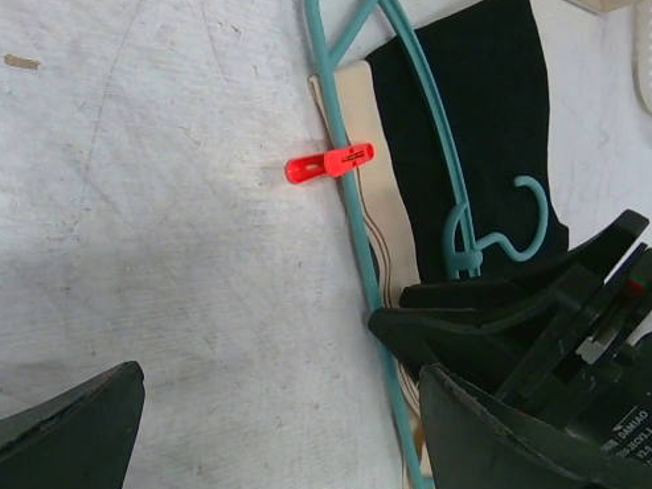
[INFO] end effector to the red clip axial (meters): 0.134
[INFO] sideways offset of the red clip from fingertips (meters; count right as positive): +0.019
